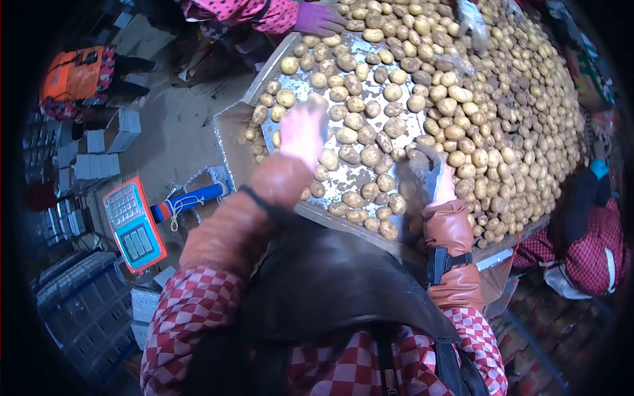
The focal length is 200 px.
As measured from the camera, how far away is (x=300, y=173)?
1.201ft

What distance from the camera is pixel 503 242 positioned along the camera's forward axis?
51.3 centimetres

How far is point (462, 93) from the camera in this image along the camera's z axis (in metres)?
0.38

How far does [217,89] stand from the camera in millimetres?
1218

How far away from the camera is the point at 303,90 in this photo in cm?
48.5

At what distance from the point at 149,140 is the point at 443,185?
2.42 meters

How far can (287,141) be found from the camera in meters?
0.38

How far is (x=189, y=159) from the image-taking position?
1.39 m

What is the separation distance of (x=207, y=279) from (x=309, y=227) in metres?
0.32

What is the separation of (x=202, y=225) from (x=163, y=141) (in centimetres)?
186.0

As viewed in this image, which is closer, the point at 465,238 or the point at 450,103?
the point at 465,238

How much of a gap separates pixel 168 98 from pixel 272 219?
197.6 cm

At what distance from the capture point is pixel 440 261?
1.020ft

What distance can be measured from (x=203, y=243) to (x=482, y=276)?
108.2cm

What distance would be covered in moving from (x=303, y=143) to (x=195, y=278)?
293 mm

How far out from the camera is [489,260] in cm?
53.3

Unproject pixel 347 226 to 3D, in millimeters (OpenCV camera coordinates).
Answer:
(43, 71, 506)

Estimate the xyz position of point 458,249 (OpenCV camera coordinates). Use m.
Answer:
(0.239, 0.097, 0.316)

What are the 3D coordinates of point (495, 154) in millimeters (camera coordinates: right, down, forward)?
(446, -118, 405)
